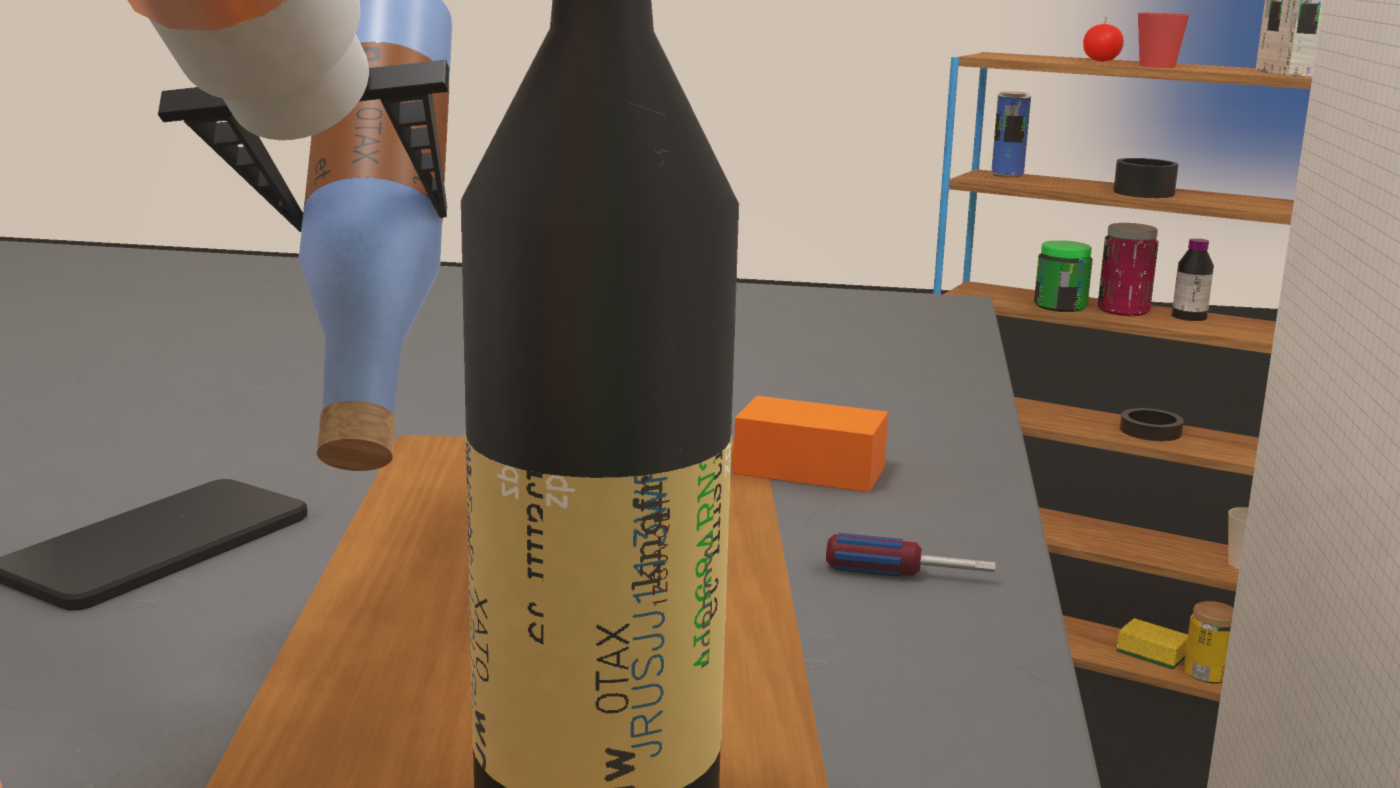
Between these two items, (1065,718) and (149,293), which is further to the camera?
(149,293)

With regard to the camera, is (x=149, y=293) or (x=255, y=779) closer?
(x=255, y=779)

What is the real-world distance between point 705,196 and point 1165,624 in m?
2.347

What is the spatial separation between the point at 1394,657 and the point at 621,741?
2.373ft

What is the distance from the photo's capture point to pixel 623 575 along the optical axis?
0.453m

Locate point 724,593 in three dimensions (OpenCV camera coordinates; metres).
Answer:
(0.008, 0.068, 0.493)

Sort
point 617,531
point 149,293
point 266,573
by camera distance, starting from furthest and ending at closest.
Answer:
point 149,293
point 266,573
point 617,531

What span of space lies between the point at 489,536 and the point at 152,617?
0.988 feet

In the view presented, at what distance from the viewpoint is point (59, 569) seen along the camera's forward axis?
0.717 m

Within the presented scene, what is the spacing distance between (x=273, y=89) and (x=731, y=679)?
1.033ft

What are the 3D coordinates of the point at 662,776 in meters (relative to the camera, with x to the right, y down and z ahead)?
(-0.012, 0.127, 0.481)

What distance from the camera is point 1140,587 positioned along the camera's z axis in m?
2.732

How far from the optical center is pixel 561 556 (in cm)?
45.1

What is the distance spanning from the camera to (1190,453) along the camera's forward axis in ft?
7.400

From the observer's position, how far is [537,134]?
1.408 ft

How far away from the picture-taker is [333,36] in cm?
51.2

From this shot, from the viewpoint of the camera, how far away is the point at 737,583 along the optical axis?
74.1 cm

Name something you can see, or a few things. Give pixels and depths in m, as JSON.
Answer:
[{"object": "screwdriver", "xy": [888, 556], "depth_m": 0.747}, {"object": "bottle", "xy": [371, 240], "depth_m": 0.604}]
